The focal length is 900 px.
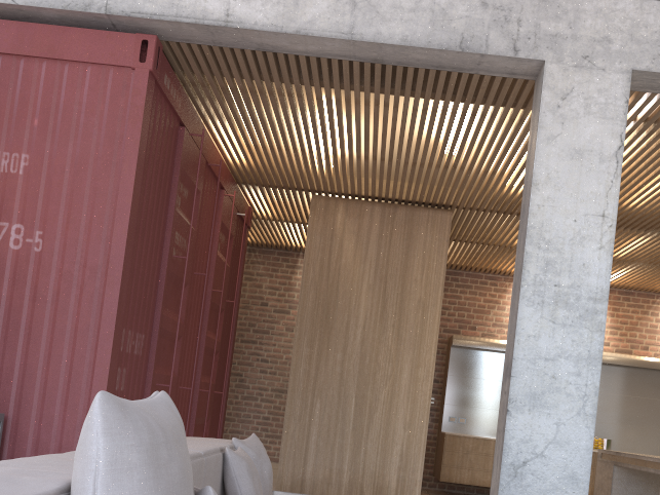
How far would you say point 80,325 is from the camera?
18.3 ft

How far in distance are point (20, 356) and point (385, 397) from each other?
4.45 metres

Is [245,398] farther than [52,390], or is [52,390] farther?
[245,398]

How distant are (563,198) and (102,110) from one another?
2.91m

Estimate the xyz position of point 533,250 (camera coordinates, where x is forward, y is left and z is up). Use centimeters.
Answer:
(542, -122, -2)

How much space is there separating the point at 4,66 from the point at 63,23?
1.54ft

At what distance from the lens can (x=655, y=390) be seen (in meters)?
12.5

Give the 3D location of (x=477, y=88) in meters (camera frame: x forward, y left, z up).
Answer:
(6.54, -1.05, 1.11)

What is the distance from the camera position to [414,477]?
8.98 meters

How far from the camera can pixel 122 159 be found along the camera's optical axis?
576cm

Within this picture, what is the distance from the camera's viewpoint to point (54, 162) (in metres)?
5.77

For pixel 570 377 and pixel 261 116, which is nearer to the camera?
pixel 570 377

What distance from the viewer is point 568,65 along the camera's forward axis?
562 cm

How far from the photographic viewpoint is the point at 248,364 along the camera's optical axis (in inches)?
521

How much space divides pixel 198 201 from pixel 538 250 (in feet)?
10.6

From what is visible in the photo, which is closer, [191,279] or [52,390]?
[52,390]

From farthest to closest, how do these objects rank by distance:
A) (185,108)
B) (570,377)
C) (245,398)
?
(245,398) > (185,108) > (570,377)

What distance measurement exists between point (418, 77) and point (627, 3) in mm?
1366

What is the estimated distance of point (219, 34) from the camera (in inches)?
232

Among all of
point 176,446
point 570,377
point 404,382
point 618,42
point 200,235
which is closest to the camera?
point 176,446

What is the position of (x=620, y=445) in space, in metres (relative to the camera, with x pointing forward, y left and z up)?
(12.39, -4.10, -2.77)

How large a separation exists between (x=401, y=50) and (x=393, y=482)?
4.83 meters

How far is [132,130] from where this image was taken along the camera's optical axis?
227 inches
